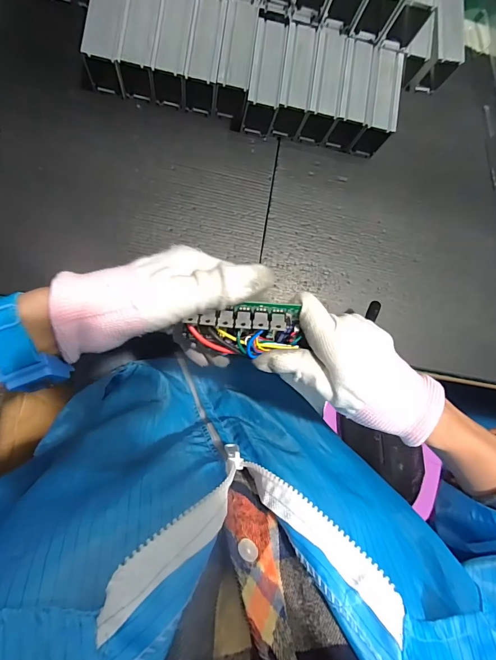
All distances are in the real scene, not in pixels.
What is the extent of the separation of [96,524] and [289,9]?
457mm

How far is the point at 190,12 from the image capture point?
343 mm

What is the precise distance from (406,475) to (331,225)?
17.48 inches

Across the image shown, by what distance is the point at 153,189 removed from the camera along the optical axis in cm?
37.9

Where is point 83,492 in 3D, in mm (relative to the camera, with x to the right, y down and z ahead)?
(-93, 92, 210)

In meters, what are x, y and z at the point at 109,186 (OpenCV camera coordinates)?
(-0.138, -0.144, 0.370)

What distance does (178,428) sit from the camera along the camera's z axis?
0.350m

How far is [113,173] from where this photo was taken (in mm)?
371

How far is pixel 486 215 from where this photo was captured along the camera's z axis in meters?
0.432

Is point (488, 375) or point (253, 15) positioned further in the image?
point (488, 375)

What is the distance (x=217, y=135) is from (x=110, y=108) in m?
0.110

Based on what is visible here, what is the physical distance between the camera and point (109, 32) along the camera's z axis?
0.329m

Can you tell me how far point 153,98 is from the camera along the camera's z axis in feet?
1.233

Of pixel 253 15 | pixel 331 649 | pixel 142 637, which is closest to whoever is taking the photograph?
pixel 142 637

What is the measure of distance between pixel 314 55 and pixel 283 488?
1.292 feet

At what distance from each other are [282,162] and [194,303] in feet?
0.875

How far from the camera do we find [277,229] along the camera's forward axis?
39.8cm

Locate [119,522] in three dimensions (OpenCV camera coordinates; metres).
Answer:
(-0.063, 0.095, 0.181)

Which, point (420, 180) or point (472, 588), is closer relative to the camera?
point (472, 588)

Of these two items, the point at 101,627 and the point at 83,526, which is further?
the point at 83,526

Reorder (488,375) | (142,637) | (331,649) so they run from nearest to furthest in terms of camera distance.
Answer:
(142,637) < (331,649) < (488,375)

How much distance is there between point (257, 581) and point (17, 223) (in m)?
0.362

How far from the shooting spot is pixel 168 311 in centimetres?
20.8
